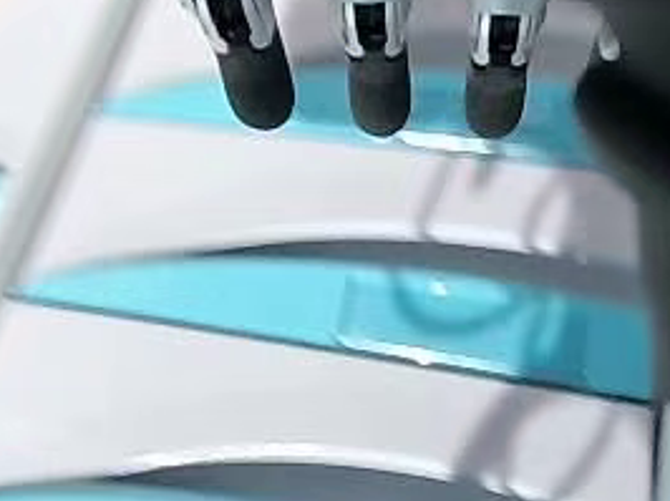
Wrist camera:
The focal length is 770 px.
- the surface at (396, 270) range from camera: 307 mm
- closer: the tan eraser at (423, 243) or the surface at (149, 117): No tan eraser in view
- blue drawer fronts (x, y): (374, 320)
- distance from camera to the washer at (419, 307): Washer not visible
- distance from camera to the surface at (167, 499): 282 mm
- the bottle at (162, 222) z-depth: Not in frame
